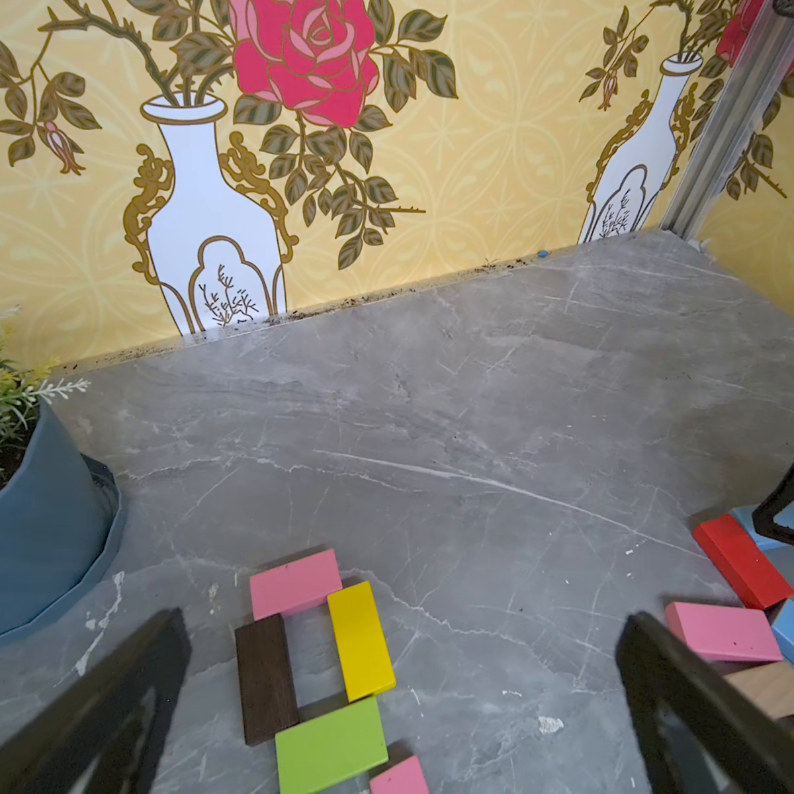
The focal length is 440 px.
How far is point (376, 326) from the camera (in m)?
0.498
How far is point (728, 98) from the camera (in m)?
0.579
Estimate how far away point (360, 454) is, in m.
0.389
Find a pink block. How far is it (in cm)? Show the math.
Location: (293, 583)
Edge pixels: (251, 599), (339, 573)
Apparent size = sqrt((339 - 251)**2 + (599 - 573)**2) = 92 px
Physical size ~ 6.0 cm
Depth = focal length * physical size / apparent size = 440 * 6.0 / 92 = 28.7 cm
